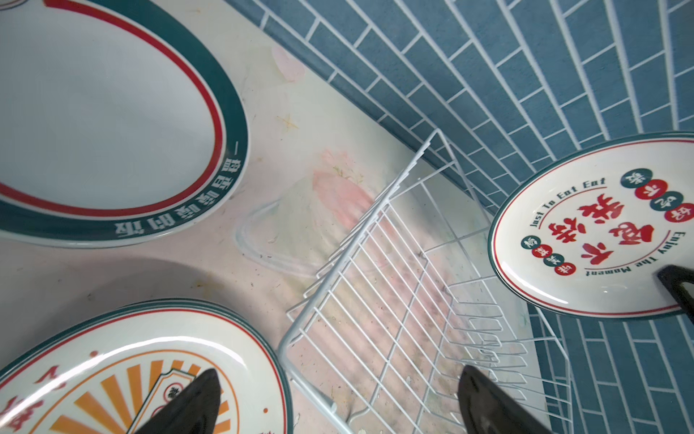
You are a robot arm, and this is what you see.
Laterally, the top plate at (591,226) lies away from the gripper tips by 26.1 centimetres to the right.
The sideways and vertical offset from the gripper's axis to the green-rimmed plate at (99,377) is 14.2 centimetres to the left and 4.7 centimetres down.
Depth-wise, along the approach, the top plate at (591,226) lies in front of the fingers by 16.1 centimetres.
